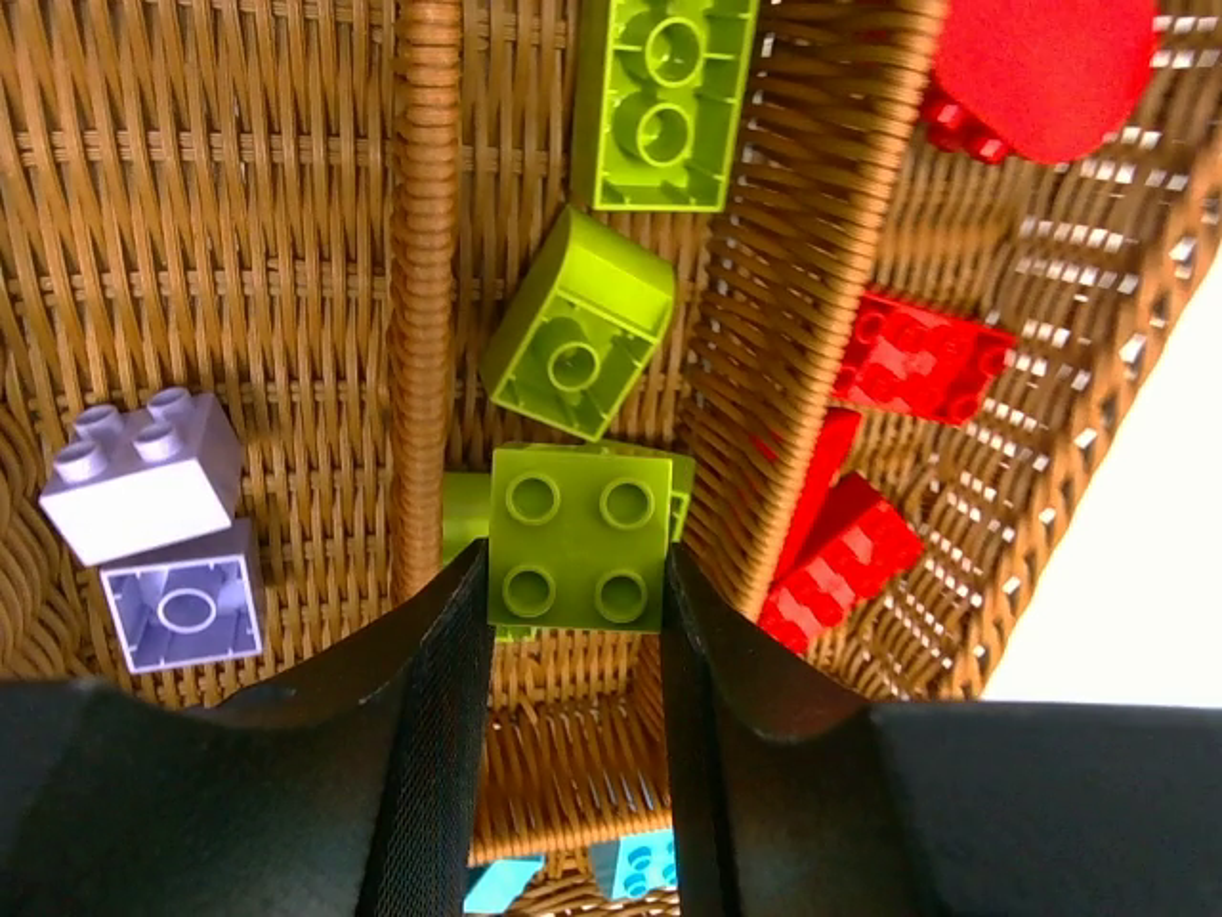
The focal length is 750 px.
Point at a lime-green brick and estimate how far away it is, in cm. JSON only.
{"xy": [663, 65], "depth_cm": 15.8}
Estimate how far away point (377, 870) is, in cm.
6.9
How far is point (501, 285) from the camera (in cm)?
19.1
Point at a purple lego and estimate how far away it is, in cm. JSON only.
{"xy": [184, 600], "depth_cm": 18.8}
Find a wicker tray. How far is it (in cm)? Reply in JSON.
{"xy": [281, 209], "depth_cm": 16.6}
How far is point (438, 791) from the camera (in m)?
0.091
